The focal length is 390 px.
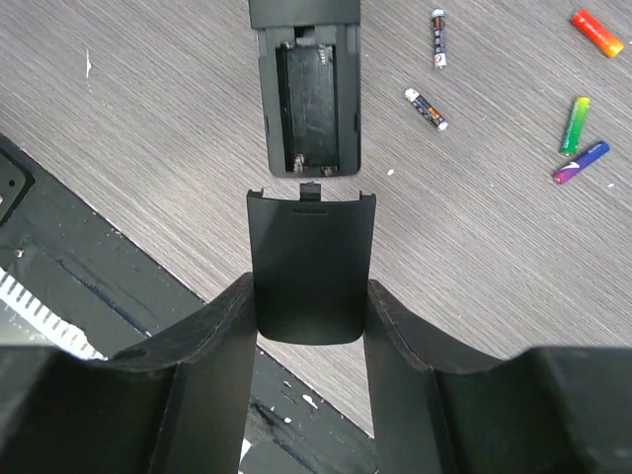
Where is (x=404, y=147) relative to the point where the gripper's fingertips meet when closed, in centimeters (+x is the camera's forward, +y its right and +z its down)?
(16.5, 7.3, -9.0)

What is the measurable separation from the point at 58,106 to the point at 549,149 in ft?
1.372

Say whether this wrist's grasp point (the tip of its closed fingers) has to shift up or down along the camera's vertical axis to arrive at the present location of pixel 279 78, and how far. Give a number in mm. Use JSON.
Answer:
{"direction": "up", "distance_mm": 74}

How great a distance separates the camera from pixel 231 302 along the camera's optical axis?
0.111 meters

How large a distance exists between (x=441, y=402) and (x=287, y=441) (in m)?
0.338

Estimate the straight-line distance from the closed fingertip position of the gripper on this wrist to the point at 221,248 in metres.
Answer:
0.206

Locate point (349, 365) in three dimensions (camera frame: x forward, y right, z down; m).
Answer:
(0.338, 0.028, 0.113)

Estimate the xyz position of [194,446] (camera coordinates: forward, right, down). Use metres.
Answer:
(0.073, -0.024, 0.040)

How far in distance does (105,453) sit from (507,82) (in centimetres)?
34.2

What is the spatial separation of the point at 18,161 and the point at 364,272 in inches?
14.66

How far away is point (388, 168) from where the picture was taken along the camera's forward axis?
317 millimetres

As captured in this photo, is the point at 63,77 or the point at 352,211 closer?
the point at 352,211

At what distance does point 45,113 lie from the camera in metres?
0.342

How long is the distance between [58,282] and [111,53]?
0.212 m

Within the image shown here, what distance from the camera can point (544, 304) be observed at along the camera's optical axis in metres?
0.316

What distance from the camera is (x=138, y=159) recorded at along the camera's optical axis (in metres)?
0.338

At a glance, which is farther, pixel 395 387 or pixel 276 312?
pixel 276 312

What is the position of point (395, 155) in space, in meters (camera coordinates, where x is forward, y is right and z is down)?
(0.316, 0.064, -0.066)

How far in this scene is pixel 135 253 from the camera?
1.138 ft

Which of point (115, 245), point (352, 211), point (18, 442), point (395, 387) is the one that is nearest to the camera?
point (18, 442)

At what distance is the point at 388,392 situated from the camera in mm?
94

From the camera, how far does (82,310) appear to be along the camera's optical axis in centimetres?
35.6

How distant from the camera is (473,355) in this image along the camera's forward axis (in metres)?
0.076

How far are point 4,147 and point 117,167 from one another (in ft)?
0.359

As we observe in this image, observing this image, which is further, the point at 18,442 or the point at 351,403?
the point at 351,403

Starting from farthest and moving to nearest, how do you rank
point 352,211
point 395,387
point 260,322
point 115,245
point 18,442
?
point 115,245, point 260,322, point 352,211, point 395,387, point 18,442

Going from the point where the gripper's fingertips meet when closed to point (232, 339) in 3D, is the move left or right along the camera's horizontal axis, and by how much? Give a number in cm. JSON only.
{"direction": "left", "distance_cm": 1.9}
